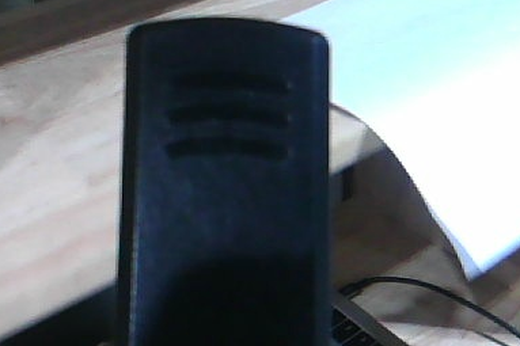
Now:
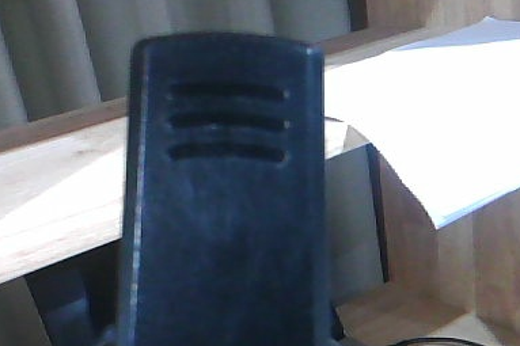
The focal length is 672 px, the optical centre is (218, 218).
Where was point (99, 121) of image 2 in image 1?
[31, 49]
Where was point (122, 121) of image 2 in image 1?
[60, 58]
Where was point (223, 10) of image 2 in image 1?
out of view
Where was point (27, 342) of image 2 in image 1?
out of view
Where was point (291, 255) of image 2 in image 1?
moved
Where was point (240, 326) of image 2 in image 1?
moved
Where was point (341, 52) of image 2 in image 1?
out of view
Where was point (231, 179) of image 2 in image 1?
moved
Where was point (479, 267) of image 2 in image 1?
hidden
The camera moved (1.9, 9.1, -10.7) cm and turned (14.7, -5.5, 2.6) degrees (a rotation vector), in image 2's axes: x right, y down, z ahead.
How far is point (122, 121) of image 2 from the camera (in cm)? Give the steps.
Same point in image 1: (60, 58)
Lens distortion: small
Corrected for the turn = (60, 58) rotated by (-14.7, 5.5, -2.6) degrees = (127, 240)
Shift in y = 240 - 121 = 119 px
Pixels from centre = 240 - 218 = 22 px
Depth = (focal length * move down - pixels from centre * move ahead) / shift = (672 * 9.1 - 22 * (-10.7)) / 119 = (6115.2 - (-235.4)) / 119 = 6350.6 / 119 = 53.4 cm
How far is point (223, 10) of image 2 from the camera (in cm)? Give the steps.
Same point in image 1: out of view, so can't triangulate
Estimated depth ~ 73.1 cm
